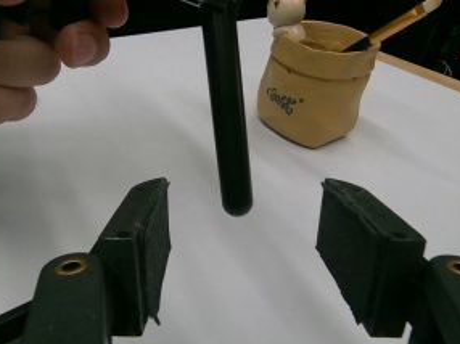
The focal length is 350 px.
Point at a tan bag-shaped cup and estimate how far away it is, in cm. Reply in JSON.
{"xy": [314, 82], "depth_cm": 24.8}
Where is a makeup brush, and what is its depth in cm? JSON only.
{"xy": [386, 31], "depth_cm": 21.8}
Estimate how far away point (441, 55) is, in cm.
164.8
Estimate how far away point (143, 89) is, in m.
0.349
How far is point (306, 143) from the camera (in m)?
0.276
